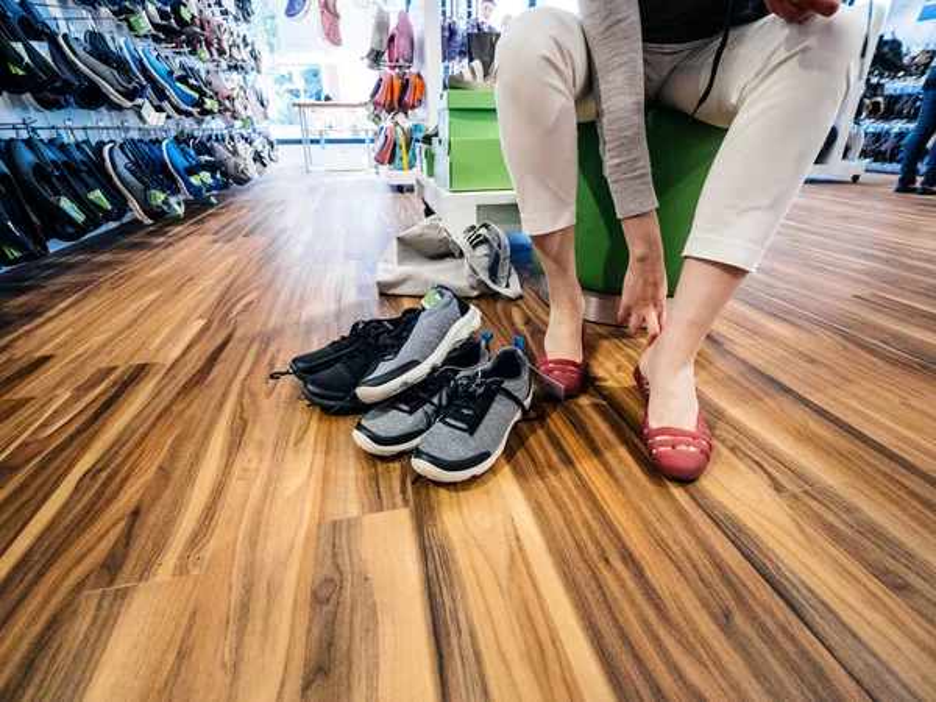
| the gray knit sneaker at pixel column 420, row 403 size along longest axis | 11.1 in |
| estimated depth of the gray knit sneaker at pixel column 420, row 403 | 37.6 in |
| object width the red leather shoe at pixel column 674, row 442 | 3.8 in |
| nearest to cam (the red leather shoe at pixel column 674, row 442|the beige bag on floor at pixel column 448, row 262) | The red leather shoe |
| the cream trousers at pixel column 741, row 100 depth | 35.8 in |
